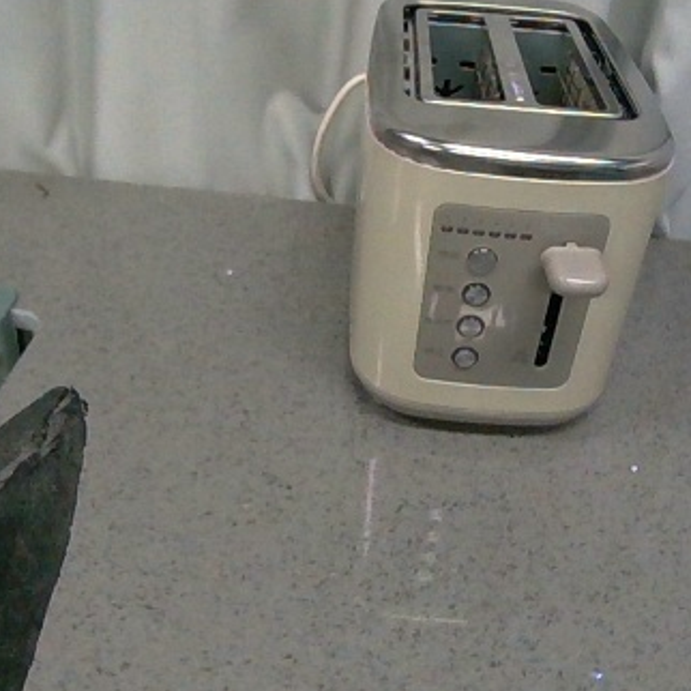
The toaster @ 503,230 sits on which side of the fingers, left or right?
Right
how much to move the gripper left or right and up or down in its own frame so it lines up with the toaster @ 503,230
Right by 6.3 centimeters, down by 12.4 centimeters
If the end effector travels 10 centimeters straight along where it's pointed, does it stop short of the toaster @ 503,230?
Yep
